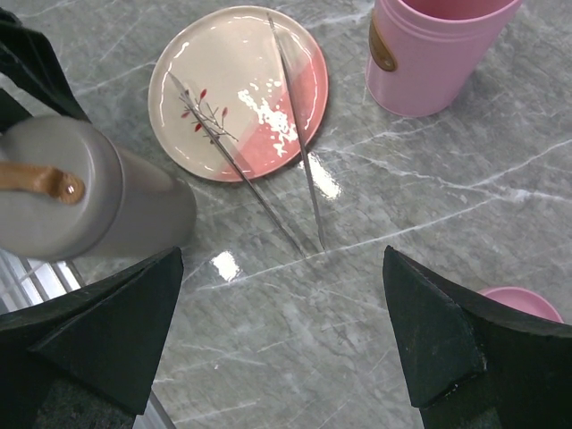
Prompt: From the tips of the fingers, how far forward along the approach axis is the plate at pixel [223, 57]?
Response: approximately 32.0 cm

Prompt: Give me the fingertip distance to the grey container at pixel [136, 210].
Response: approximately 17.5 cm

Prompt: Camera-to-brown strap at pixel [42, 179] range?
Response: approximately 22.9 cm

